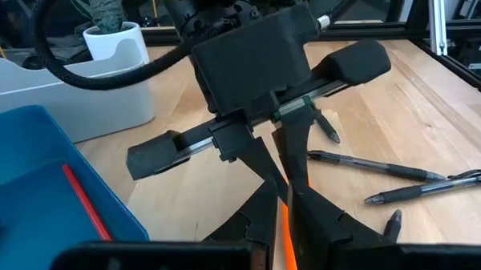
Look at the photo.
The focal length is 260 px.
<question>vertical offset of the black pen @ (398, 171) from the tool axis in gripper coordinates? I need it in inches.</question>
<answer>Down: 2.2 inches.</answer>
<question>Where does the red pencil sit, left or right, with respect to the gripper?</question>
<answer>Left.</answer>
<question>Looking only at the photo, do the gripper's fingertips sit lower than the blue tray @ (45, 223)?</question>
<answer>No.</answer>
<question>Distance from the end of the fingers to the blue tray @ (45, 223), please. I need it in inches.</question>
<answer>9.6 inches.</answer>
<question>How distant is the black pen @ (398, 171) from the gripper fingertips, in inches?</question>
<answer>7.9 inches.</answer>
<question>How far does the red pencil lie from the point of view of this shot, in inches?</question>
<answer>8.7 inches.</answer>
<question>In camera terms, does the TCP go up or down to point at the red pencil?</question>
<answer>Down.</answer>
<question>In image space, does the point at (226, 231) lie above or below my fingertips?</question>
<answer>Below.</answer>
